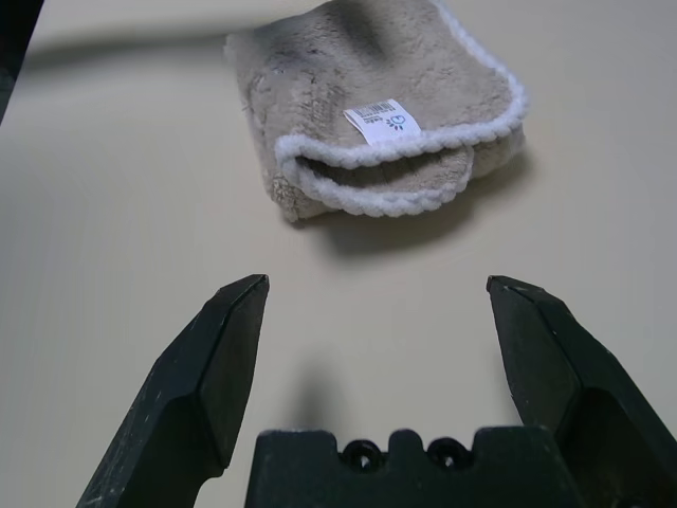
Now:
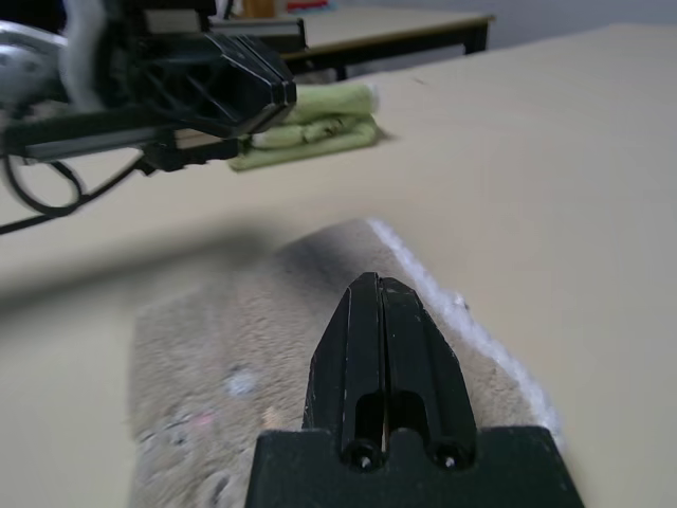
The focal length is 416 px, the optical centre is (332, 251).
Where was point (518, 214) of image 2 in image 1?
[550, 26]
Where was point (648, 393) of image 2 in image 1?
[608, 140]
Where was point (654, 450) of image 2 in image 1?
[596, 167]
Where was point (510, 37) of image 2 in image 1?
out of view
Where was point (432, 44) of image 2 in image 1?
out of view
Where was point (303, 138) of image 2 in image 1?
out of view
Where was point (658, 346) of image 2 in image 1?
[630, 117]
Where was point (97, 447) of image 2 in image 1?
[198, 138]
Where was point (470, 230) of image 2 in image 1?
[502, 34]
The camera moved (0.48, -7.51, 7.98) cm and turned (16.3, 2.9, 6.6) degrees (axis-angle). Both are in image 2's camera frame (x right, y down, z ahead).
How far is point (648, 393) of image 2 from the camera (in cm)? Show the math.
Same point in image 1: (608, 140)
Lens distortion: small
With the camera's turn undone = (608, 140) rotated by (-16.3, -2.9, -6.6) degrees = (561, 235)
Parallax in y = 235 - 393 = -158 px
Pixels from centre = 235 - 251 = -16 px
Depth = (focal length * move down - pixels from centre * move ahead) / parallax = (416 * (-7.51) - (-16) * 7.98) / (-158) = (-3124.16 - (-127.68)) / (-158) = -2996.48 / (-158) = 19.0 cm
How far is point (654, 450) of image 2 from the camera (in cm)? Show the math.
Same point in image 1: (596, 167)
Lens distortion: small
With the camera's turn undone = (596, 167) rotated by (-16.3, -2.9, -6.6) degrees = (557, 260)
Parallax in y = 260 - 450 = -190 px
Pixels from centre = 260 - 251 = 9 px
Depth = (focal length * move down - pixels from centre * move ahead) / parallax = (416 * (-7.51) - 9 * 7.98) / (-190) = (-3124.16 - 71.82) / (-190) = -3195.98 / (-190) = 16.8 cm
